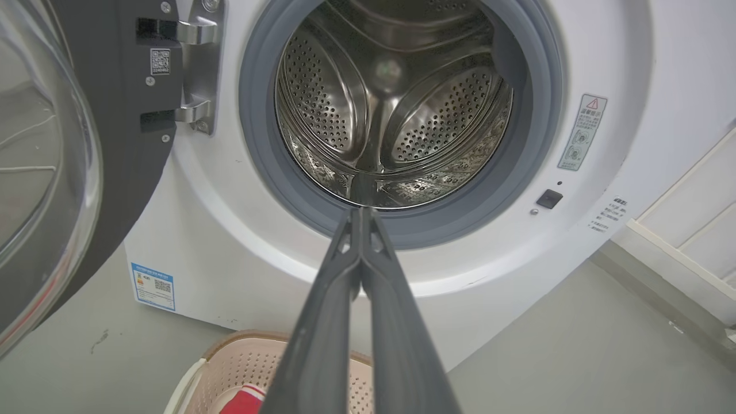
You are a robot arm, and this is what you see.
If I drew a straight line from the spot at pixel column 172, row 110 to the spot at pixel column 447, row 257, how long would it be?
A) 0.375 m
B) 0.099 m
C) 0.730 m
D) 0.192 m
A) 0.375 m
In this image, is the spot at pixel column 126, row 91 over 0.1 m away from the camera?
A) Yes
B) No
A) Yes
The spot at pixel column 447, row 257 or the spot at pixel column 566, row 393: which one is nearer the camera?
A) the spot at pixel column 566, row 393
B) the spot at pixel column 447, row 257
B) the spot at pixel column 447, row 257
